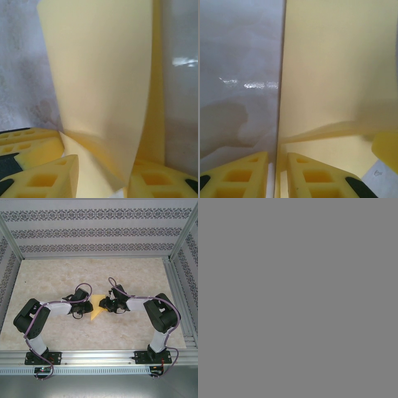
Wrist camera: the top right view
Operator: Left/right offset of the paper @ column 338, row 74 with respect to the end effector?
(a) 4.1 cm to the right
(b) 4.1 cm to the left
Robot: a
Operator: How far in front of the end effector tip, along its axis, is the paper @ column 338, row 74?
(a) 8.0 cm
(b) 4.0 cm
Robot: b
Operator: Is moving up or moving down in the wrist cam view what aims the gripper at the paper @ column 338, row 74?
(a) up
(b) down
Robot: a
